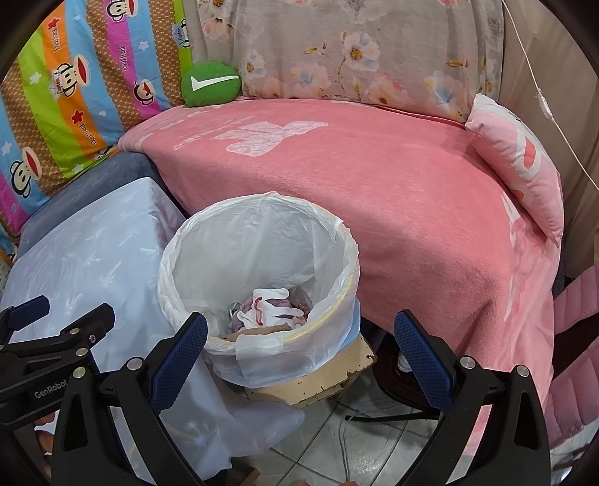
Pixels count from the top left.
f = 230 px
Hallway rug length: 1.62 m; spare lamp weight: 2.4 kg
<question>Depth-wise, which is further back, the pink blanket @ x=393, y=209 or the spot @ x=330, y=378?</question>
<answer>spot @ x=330, y=378</answer>
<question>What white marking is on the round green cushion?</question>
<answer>A check mark or swoosh shape</answer>
<question>distance the tiled floor @ x=337, y=445 and the pink blanket @ x=393, y=209
Give it in cm. Number only.</question>
<answer>83.2</answer>
<question>How far is the tiled floor @ x=337, y=445 from me, looking through this camera in cm? Number only.</question>
<answer>62.2</answer>
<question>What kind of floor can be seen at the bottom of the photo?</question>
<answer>Light-coloured tiles</answer>
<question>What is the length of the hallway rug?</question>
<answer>1.62 m</answer>
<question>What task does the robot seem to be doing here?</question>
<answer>Possibly collecting or handling trash in a lined bin</answer>
